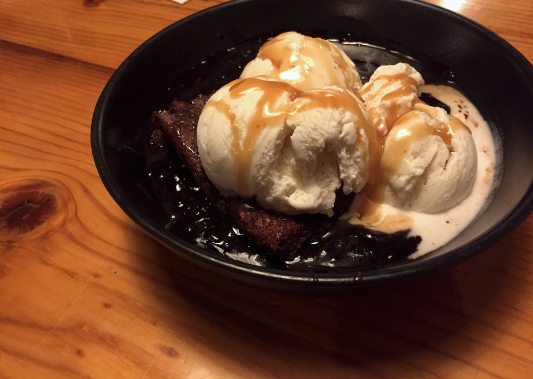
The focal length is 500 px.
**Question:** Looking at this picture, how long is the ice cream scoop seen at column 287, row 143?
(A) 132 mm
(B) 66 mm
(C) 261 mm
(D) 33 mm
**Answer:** (B) 66 mm

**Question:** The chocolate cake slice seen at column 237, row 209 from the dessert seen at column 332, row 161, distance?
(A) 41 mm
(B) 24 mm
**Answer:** (A) 41 mm

